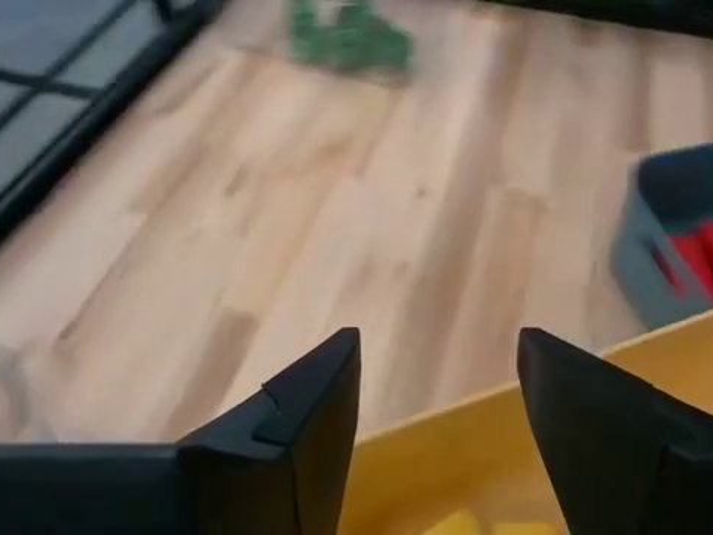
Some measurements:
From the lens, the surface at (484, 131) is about 0.457 meters away.
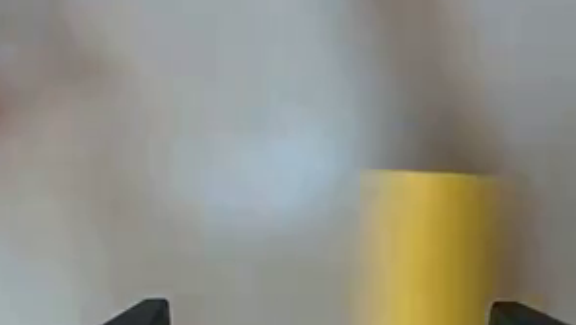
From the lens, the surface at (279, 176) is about 0.190 meters away.
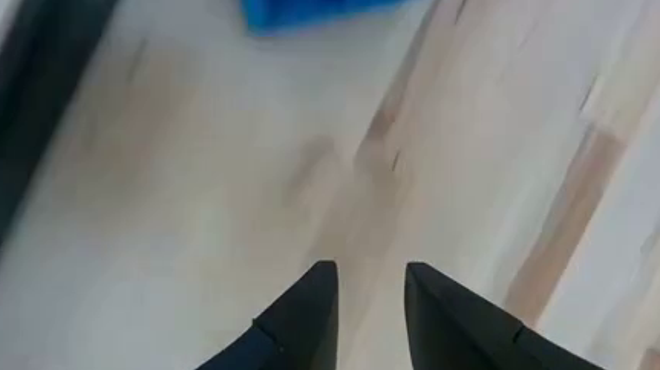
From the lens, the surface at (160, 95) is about 0.163 meters away.
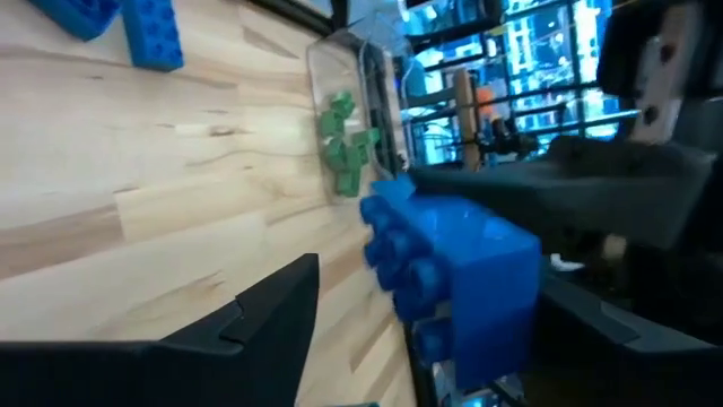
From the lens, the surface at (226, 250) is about 0.336 meters away.
